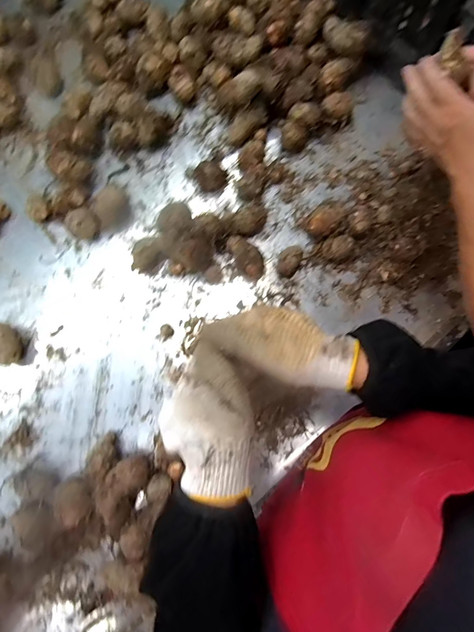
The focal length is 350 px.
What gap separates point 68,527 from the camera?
0.438m

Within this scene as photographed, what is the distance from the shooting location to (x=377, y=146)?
59.1 cm

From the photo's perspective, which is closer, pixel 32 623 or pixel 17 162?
pixel 32 623

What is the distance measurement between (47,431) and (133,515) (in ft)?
0.562

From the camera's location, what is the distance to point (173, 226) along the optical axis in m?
0.512

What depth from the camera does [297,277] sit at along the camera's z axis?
0.544 metres

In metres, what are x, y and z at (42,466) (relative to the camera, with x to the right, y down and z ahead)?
(-0.265, 0.205, 0.480)

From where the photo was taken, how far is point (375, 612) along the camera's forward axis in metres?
0.198

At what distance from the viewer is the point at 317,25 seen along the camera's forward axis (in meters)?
0.566

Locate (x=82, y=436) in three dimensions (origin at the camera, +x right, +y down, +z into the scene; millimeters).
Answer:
(-217, 170, 495)

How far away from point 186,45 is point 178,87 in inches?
2.91

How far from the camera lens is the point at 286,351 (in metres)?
0.291

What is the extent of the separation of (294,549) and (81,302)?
43.0cm

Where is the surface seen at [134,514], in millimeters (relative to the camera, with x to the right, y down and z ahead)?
(-132, 255, 452)

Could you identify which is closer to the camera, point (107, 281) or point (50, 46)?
point (107, 281)

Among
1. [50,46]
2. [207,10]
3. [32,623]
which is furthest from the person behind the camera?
[50,46]

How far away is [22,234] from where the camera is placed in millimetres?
561

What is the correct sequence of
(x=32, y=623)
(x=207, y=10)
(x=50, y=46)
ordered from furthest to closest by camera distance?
(x=50, y=46)
(x=207, y=10)
(x=32, y=623)

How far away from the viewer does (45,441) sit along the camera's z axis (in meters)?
0.494

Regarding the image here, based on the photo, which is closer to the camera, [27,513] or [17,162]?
[27,513]

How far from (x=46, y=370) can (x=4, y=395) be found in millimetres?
66

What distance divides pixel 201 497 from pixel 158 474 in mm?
197

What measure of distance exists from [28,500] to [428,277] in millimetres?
644
